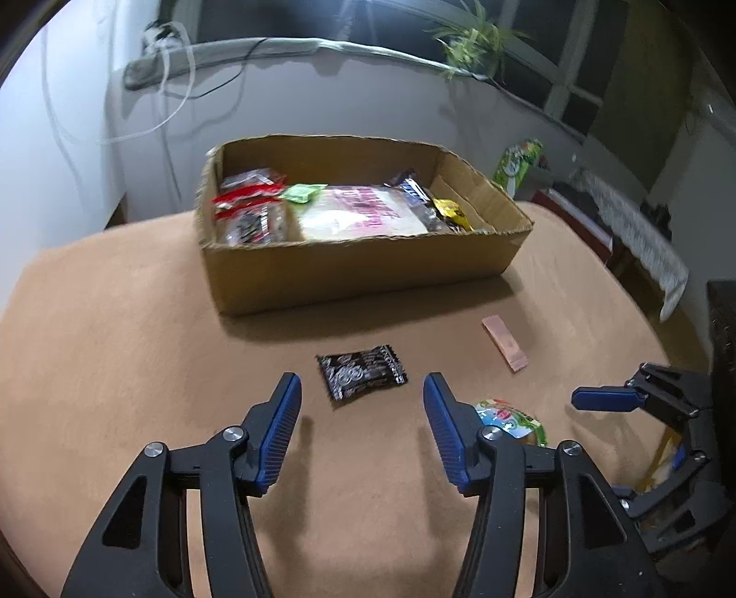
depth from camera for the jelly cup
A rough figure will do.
It's roughly 134 millimetres from the lens.
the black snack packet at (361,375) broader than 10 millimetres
Yes.
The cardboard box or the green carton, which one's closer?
The cardboard box is nearer the lens.
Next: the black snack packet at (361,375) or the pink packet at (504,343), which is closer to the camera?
The black snack packet is nearer.
